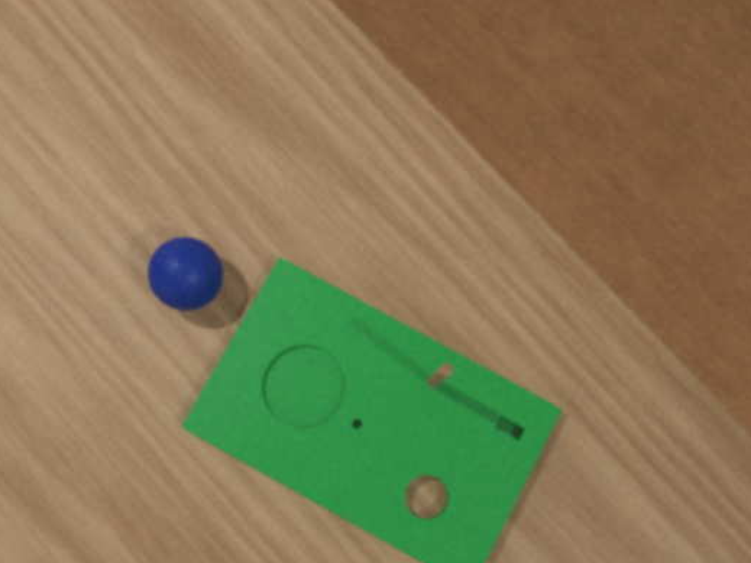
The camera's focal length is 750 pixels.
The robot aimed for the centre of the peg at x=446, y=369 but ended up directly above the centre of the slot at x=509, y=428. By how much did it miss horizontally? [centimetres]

4.8 centimetres

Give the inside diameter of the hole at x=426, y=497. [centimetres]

2.3 centimetres

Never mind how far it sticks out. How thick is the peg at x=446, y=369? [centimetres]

0.6 centimetres

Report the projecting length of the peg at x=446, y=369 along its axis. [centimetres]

6.7 centimetres

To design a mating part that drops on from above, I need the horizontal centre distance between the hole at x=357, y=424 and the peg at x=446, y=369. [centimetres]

4.7 centimetres

